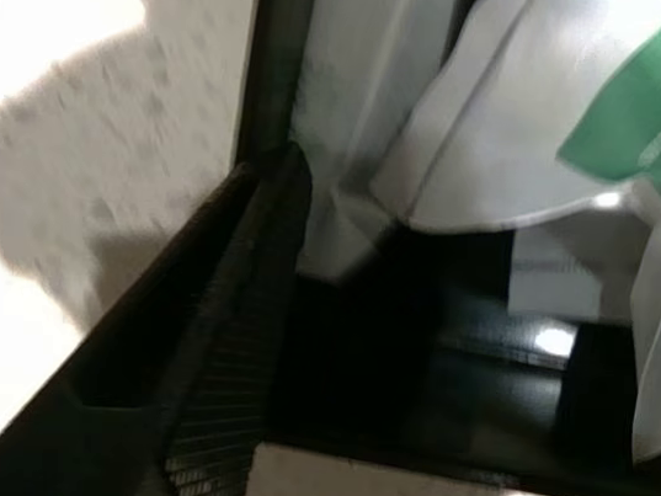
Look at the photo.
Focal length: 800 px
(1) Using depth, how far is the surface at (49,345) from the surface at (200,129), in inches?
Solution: The distance is about 2.3 inches.
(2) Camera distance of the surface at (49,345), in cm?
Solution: The depth is 19.2 centimetres.
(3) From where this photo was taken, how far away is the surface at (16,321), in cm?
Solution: Roughly 19.3 centimetres.
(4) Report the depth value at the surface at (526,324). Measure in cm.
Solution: 11.7 centimetres.
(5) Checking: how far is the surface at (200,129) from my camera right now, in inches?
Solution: Depth: 6.8 inches.
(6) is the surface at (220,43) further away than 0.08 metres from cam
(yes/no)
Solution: Yes.
